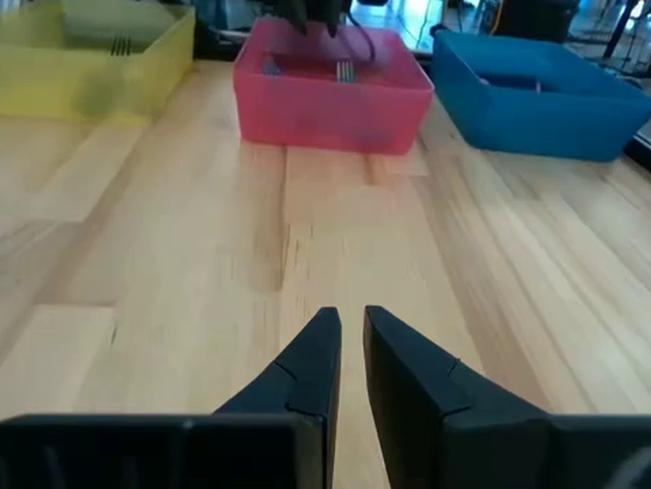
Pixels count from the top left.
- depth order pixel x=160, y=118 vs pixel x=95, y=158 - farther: pixel x=160, y=118
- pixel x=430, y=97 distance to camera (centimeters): 39.6
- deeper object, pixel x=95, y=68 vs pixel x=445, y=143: pixel x=445, y=143
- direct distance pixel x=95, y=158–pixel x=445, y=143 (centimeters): 34.5
